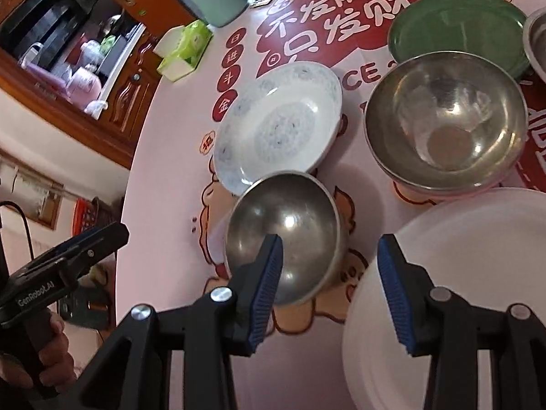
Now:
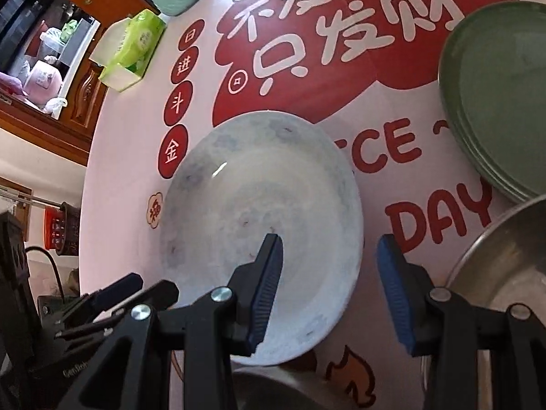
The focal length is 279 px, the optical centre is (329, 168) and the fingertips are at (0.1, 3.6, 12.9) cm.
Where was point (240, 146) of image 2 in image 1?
[276, 84]
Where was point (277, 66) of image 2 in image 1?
[299, 48]
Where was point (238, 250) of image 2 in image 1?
[270, 142]
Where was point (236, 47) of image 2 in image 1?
[272, 41]
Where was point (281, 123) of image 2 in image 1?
[301, 67]
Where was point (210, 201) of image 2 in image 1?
[254, 119]
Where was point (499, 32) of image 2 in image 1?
[428, 9]
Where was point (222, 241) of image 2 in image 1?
[260, 140]
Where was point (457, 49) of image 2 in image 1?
[401, 22]
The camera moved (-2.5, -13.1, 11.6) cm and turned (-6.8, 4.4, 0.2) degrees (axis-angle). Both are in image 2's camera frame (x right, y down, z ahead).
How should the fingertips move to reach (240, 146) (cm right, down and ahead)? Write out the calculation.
In image 1: (276, 84)
Lens distortion: small
With the camera's turn undone = (276, 84) rotated by (6.8, -4.4, -0.2) degrees = (250, 45)
Shift in y = 45 - 146 = -101 px
Pixels from centre = 45 - 168 = -123 px
Depth = (focal length * move down - pixels from centre * move ahead) / shift = (279 * (-13.1) - (-123) * 11.6) / (-101) = (-3654.9 - (-1426.8)) / (-101) = -2228.1 / (-101) = 22.1 cm
Right of the camera ~ -7.3 cm
Down from the camera ~ -1.8 cm
Offset = (right, down, depth) - fingertips = (-7.3, -1.8, 22.1) - (0.1, 3.6, 12.9) = (-7.4, -5.4, 9.2) cm
Would closing now pinch that exact spot? no
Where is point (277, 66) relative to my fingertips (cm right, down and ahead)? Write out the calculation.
In image 1: (299, 48)
Lens distortion: too large to triangulate
Depth ~ 25.2 cm
Right of the camera ~ -5.0 cm
Down from the camera ~ -9.8 cm
Offset = (right, down, depth) - fingertips = (-5.0, -9.8, 25.2) - (0.1, 3.6, 12.9) = (-5.1, -13.4, 12.3) cm
Would closing now pinch that exact spot? no
